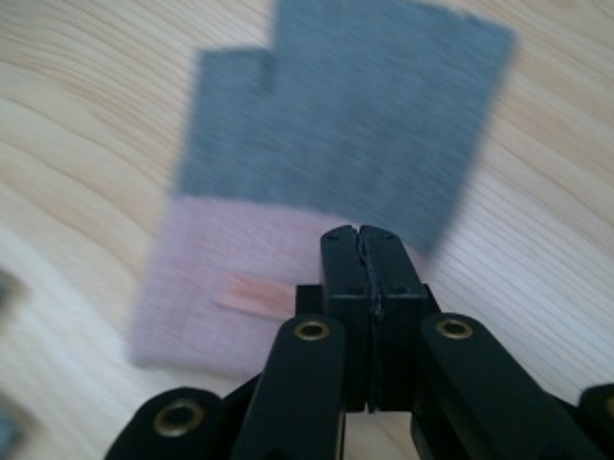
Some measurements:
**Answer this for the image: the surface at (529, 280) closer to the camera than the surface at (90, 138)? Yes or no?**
yes

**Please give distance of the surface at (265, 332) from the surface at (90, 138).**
10.3 centimetres

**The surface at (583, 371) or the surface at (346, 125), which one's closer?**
the surface at (583, 371)

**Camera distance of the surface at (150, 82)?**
17.2 centimetres

